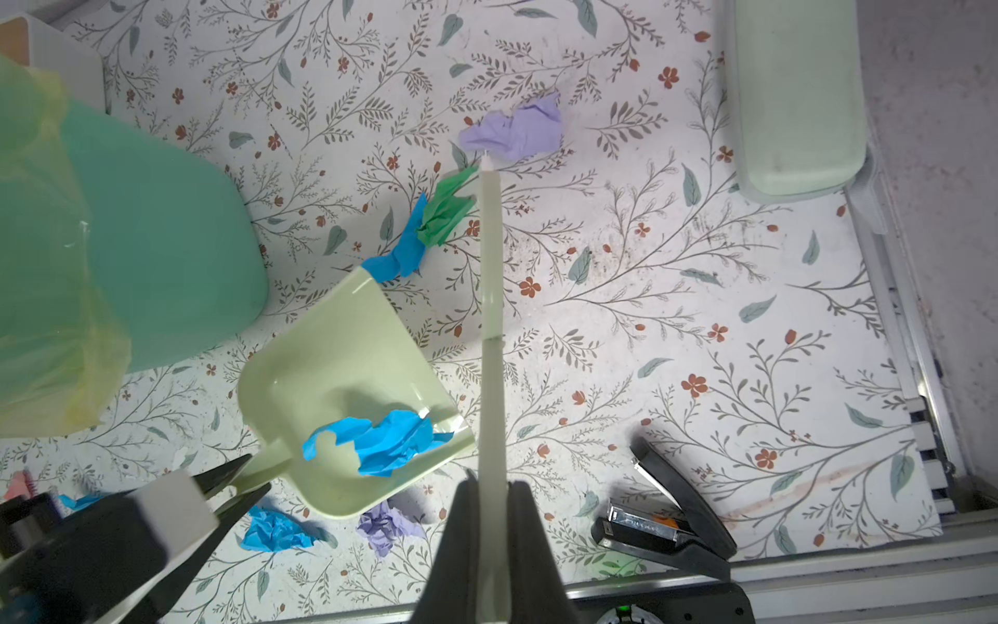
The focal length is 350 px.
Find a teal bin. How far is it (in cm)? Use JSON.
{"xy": [174, 248], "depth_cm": 27.8}
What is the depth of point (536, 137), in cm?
31.1
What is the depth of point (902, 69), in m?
0.28
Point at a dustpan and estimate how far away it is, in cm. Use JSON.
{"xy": [344, 365], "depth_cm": 24.8}
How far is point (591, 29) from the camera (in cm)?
31.4
